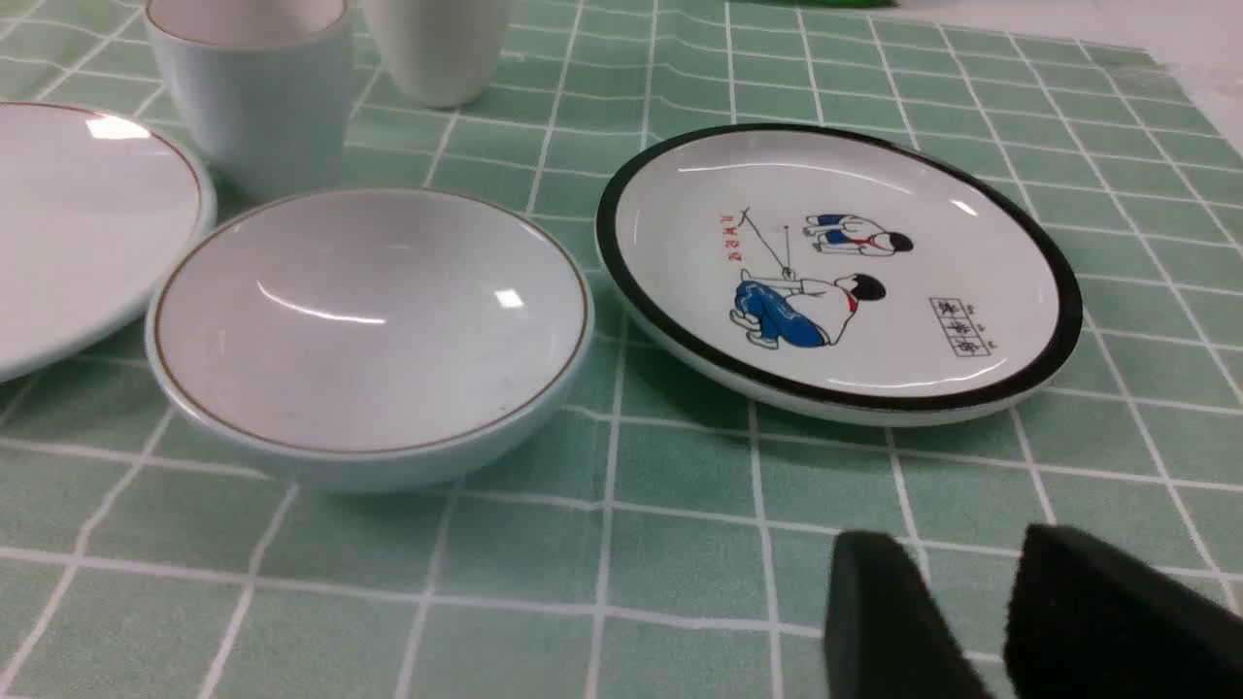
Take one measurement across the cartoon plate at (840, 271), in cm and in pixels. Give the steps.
True span ≈ 19.9 cm
Edges: (600, 201), (1072, 349)
Span in the image = √((1072 − 600)² + (349 − 201)²) = 495 px
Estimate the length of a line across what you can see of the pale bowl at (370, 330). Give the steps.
True span ≈ 13.7 cm
Edges: (145, 340), (592, 340)
Span in the image = 592 − 145 = 447 px
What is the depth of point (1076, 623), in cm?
10.8
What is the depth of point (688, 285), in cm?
36.8
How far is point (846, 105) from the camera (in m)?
0.546
